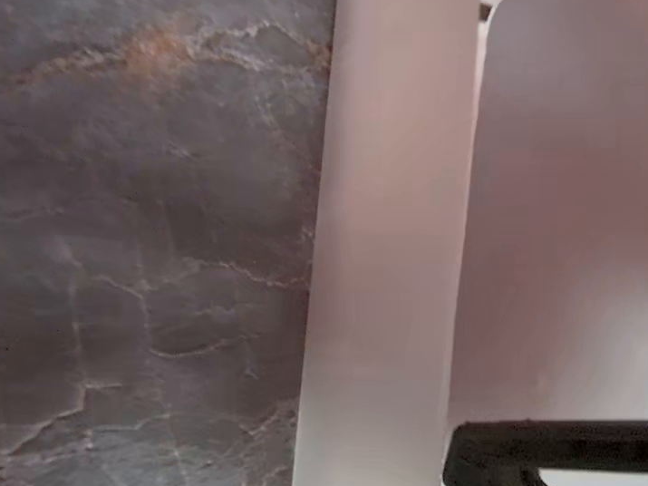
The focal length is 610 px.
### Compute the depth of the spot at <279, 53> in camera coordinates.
16.6 centimetres

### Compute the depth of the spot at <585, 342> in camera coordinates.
20.6 centimetres

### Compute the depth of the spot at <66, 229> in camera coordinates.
13.6 centimetres

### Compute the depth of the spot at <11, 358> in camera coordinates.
12.8 centimetres

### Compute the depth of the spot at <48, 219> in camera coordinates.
13.5 centimetres

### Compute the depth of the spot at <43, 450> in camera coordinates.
12.8 centimetres

